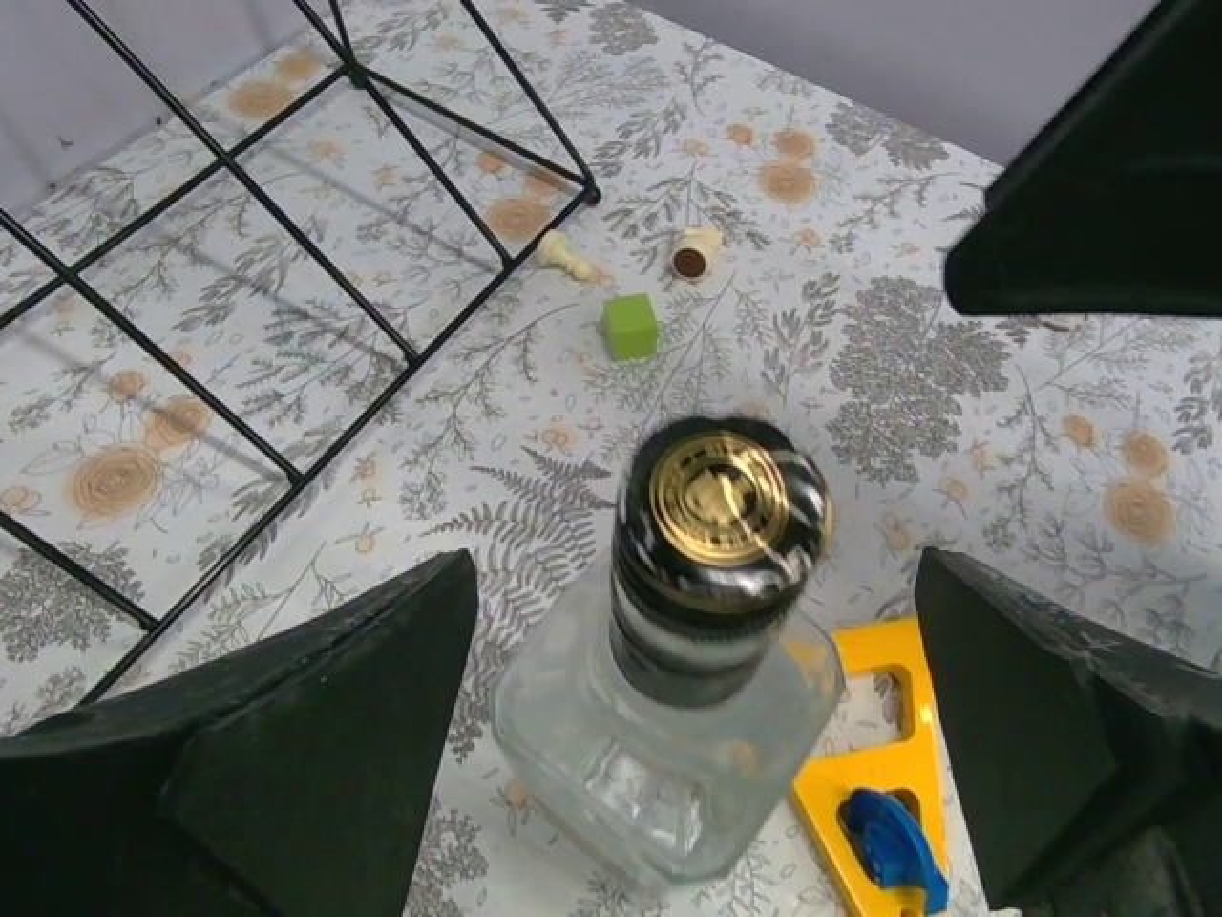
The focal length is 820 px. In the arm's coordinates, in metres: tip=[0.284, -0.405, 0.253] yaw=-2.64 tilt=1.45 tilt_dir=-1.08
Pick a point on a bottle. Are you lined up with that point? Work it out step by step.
Bottle: at (718, 501)
Going straight down, the gripper lands at: (694, 570)
Offset right in the picture ≈ -0.001 m
Offset up in the picture ≈ -0.012 m (as if seen from straight overhead; perspective puts the point's pixel above the landing spot)
Picture right, in the arm's axes = (cos(yaw), sin(yaw)) = (cos(-2.64), sin(-2.64)) = (-0.877, -0.481)
Picture up, in the arm's axes = (-sin(yaw), cos(yaw)) = (0.481, -0.877)
Move = offset right × picture right + offset up × picture up = -0.001 × (-0.877, -0.481) + (-0.012) × (0.481, -0.877) = (-0.005, 0.011) m
New position = tip + move = (0.284, -0.405) + (-0.005, 0.011) = (0.279, -0.394) m
Distance to move = √((-0.005)² + 0.011²) = 0.012 m
Lined up (within 0.02 m)? 0.012 < 0.02, so yes
